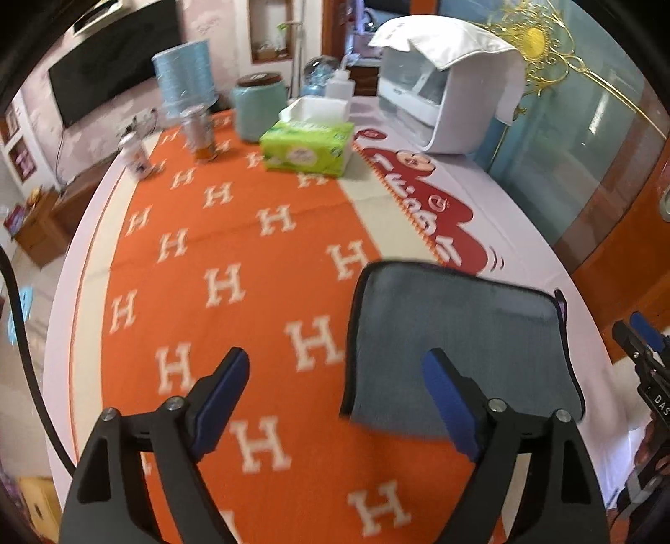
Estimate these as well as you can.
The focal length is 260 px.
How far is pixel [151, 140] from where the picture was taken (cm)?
The depth of pixel [151, 140] is 50.2 cm.
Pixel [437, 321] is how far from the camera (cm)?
Relative to the camera, pixel [437, 321] sits at a depth of 24.8 cm.
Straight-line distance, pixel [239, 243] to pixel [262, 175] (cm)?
The distance from pixel [239, 243] to pixel [262, 175] is 14.8 cm.
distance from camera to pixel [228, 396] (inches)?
The camera sees pixel [228, 396] at a depth of 3.5 in.
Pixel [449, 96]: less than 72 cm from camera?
yes
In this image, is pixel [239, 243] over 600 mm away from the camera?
no
